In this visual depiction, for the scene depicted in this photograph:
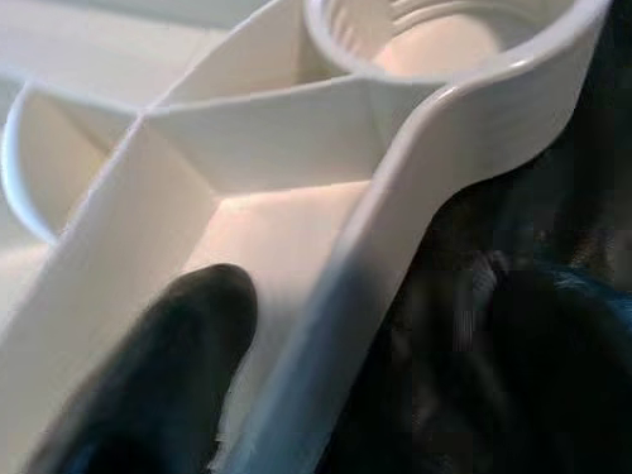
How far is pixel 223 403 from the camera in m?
0.089

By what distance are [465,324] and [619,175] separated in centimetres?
4.9

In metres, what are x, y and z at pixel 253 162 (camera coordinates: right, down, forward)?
(-0.016, -0.019, 0.135)

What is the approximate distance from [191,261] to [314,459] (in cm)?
6.4

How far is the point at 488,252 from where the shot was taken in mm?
106

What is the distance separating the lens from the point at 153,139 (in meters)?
0.137

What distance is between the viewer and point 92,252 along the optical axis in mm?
112

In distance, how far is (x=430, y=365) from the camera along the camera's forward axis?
0.305ft

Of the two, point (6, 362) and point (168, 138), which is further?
point (168, 138)

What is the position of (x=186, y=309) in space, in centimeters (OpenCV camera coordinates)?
(-2.0, 1.1, 8.0)

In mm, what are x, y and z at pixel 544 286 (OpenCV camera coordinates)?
(35, 8, 78)

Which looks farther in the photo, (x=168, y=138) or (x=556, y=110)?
(x=168, y=138)

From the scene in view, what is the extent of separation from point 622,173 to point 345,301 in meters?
0.065

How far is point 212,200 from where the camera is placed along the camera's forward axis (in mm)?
141

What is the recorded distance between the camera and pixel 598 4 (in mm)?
82

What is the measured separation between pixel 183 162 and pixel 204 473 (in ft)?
0.287

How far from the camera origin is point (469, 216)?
111 millimetres

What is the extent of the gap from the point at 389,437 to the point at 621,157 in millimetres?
76

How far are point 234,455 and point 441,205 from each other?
60 mm

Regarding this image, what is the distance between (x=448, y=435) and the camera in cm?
10.1
